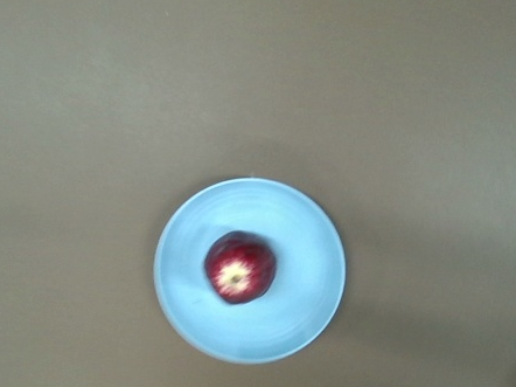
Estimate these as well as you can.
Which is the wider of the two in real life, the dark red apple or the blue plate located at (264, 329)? The blue plate.
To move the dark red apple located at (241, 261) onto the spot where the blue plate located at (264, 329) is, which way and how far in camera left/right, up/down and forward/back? Right 2.6 cm, down 7.7 cm, forward 8.6 cm.
